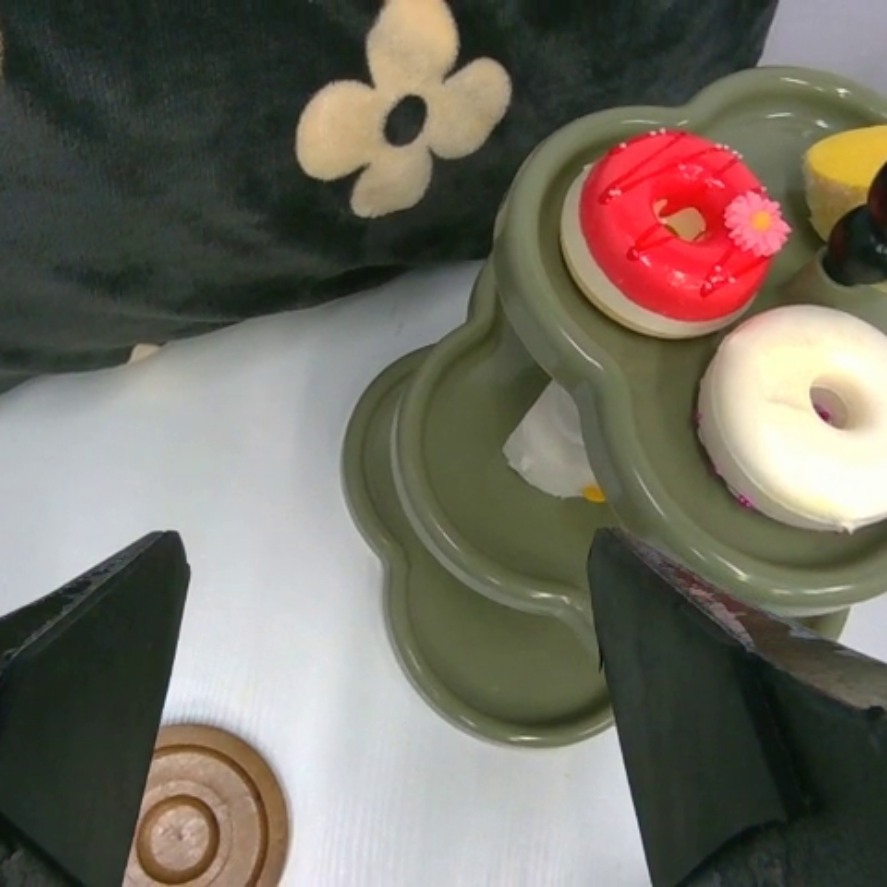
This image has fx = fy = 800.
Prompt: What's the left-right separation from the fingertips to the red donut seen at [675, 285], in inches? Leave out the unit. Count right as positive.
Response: +3.3

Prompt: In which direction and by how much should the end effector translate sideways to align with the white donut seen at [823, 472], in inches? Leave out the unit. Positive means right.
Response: +4.7

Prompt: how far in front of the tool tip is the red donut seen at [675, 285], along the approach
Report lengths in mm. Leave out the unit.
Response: 105

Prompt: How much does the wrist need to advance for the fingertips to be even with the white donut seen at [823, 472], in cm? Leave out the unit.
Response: 5.2

